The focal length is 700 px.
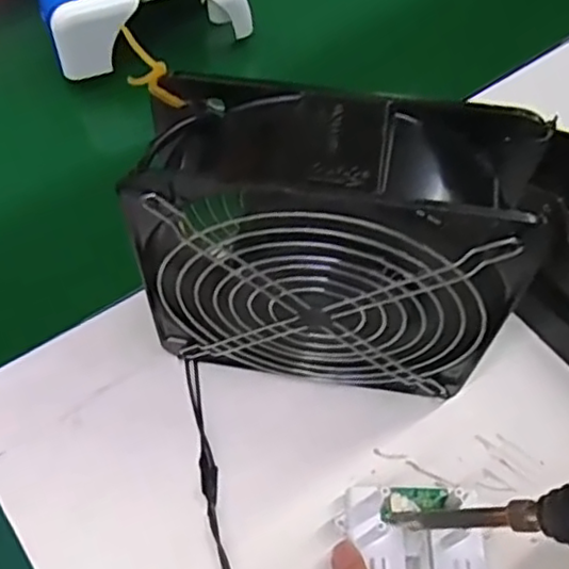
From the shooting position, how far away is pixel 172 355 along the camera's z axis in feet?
1.198

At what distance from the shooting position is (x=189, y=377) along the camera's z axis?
0.361 metres

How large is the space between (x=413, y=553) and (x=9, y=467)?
19.5cm

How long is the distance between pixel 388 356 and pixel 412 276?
0.067 metres

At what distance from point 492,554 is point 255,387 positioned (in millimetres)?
136

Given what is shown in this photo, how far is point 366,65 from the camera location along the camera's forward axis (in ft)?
3.602

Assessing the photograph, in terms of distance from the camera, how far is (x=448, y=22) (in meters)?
1.050

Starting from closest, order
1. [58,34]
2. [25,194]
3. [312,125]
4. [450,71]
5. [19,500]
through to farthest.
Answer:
[312,125] → [19,500] → [58,34] → [25,194] → [450,71]

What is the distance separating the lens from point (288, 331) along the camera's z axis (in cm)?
31.5

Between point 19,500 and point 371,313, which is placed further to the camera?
point 19,500

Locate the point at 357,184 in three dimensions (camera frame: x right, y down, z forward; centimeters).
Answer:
(2.4, -3.3, 23.9)

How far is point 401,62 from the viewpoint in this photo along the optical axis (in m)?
1.087

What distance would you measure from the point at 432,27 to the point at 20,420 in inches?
35.83

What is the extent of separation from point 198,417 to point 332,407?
0.225ft

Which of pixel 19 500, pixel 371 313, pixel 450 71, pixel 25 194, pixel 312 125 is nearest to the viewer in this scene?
pixel 312 125

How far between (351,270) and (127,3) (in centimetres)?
27.8

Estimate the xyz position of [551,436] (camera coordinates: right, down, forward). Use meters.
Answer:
(0.131, 0.075, 0.351)

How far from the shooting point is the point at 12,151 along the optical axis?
21.48 inches

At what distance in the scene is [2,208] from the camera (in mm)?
545

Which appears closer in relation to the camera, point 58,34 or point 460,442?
point 460,442

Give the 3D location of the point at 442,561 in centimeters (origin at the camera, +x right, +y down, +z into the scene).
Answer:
(6.8, 12.0, 30.5)

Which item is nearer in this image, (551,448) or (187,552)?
(187,552)

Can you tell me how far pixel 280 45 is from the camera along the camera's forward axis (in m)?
1.069
